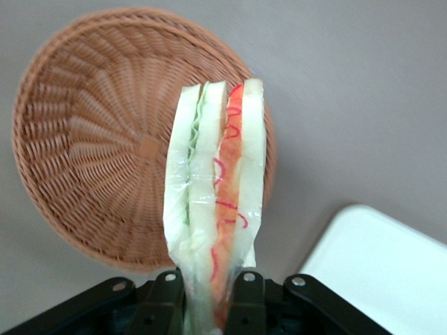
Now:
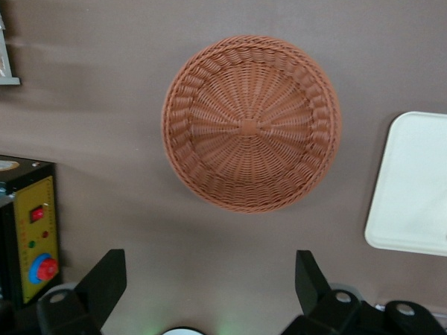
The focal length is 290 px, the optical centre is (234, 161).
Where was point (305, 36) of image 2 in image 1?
[268, 55]
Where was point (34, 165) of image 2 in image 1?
out of view
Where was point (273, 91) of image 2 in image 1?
hidden
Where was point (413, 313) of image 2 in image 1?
on the gripper
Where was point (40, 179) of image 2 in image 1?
out of view
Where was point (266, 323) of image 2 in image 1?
out of view
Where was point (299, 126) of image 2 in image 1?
hidden
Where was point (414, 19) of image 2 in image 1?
[414, 92]
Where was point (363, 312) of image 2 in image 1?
on the gripper
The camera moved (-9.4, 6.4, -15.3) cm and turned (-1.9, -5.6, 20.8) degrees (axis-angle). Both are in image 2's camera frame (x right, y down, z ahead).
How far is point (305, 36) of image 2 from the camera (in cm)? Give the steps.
Match in image 1: (268, 55)
Lens distortion: small
With the camera's turn undone = (268, 55) rotated by (1.9, 5.6, -20.8) degrees = (254, 33)
Parallax in x = 254 - 305 = -51 px
Pixels from centre = 254 - 234 = 20 px
Depth = (focal length * move right - pixels from centre * move ahead) / parallax = (290 * (-9.4) - 20 * (-15.3)) / (-51) = (-2726 - (-306)) / (-51) = -2420 / (-51) = 47.5 cm
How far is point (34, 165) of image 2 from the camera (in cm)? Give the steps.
Match in image 1: out of view, so can't triangulate
Depth ~ 54.7 cm
